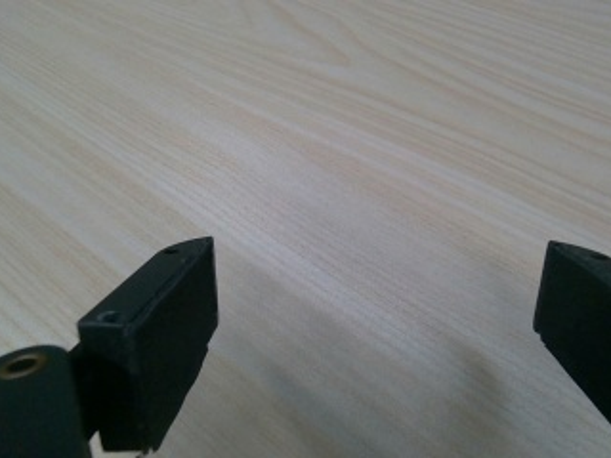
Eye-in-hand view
Relative to the camera, the spot at (31, 279) sits at a depth of 13.6 cm.
Between the spot at (583, 279) and the spot at (470, 113), the one more in the foreground is the spot at (583, 279).
The spot at (327, 281) has a depth from the camera of 13.0 cm.
